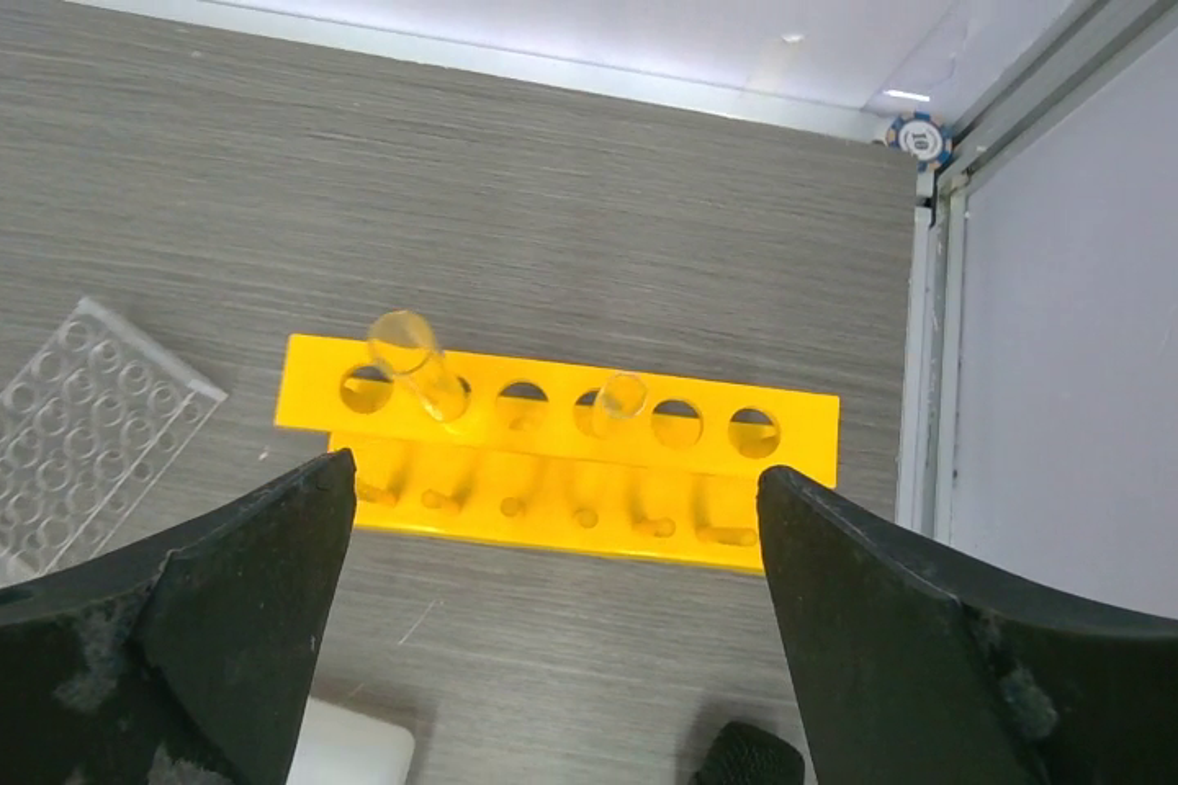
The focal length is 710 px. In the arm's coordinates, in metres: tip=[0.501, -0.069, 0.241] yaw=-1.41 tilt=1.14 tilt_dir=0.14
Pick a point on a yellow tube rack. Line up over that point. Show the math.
Yellow tube rack: at (503, 478)
Where the gripper would land: (539, 535)
Offset right in the image ≈ -0.019 m
Offset up in the image ≈ 0.028 m
Image right, in the arm's axes = (cos(yaw), sin(yaw)) = (cos(-1.41), sin(-1.41)) = (0.160, -0.987)
Image up, in the arm's axes = (-sin(yaw), cos(yaw)) = (0.987, 0.160)
Move = offset right × image right + offset up × image up = -0.019 × (0.160, -0.987) + 0.028 × (0.987, 0.160) = (0.025, 0.023) m
Goal = tip + move = (0.501, -0.069) + (0.025, 0.023) = (0.526, -0.046) m
Length of the move = √(0.025² + 0.023²) = 0.034 m
Lined up before moving (within 0.02 m)? 0.034 ≥ 0.02, so no
